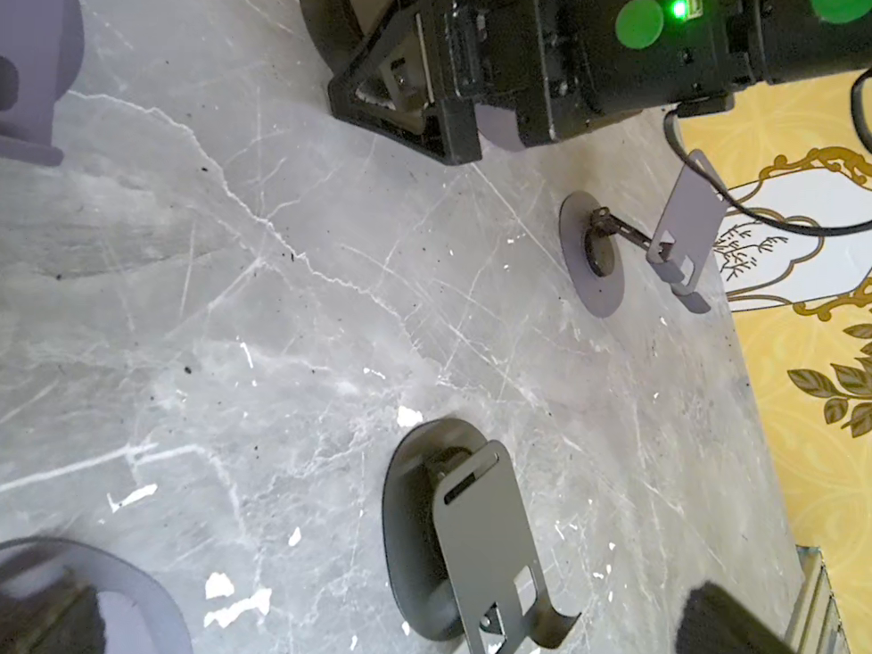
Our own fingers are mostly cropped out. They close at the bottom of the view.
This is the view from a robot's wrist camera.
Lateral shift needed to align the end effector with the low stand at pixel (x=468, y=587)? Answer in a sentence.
It comes to 35 mm right.

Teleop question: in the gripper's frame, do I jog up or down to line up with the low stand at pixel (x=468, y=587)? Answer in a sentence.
You'd move down.

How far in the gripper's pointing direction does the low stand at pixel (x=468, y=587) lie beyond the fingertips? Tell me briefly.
The low stand at pixel (x=468, y=587): 96 mm.

